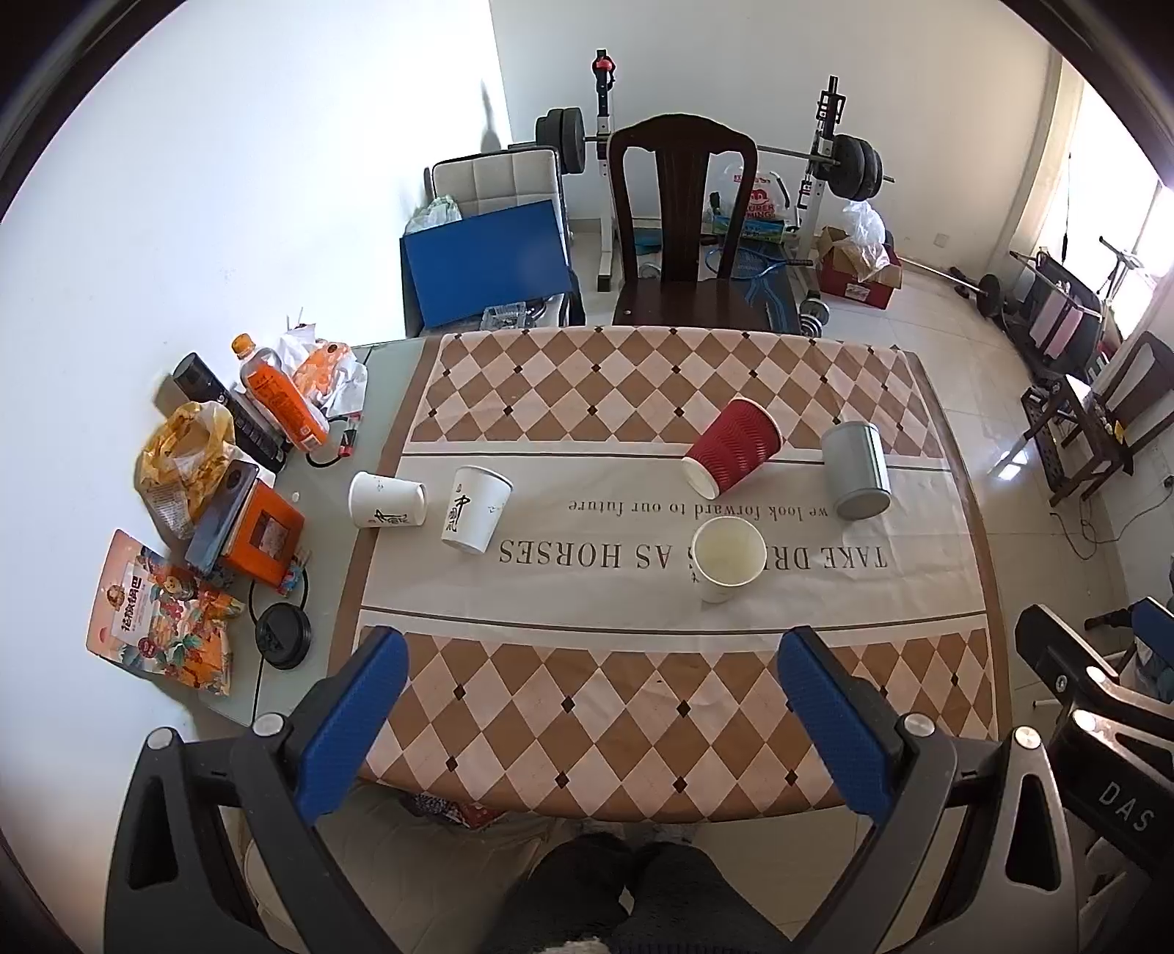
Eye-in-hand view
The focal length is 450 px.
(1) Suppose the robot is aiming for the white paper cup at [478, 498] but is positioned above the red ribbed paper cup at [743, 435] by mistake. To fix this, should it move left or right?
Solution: left
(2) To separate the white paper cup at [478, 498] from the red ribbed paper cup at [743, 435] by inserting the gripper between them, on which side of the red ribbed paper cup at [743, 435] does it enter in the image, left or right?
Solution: left
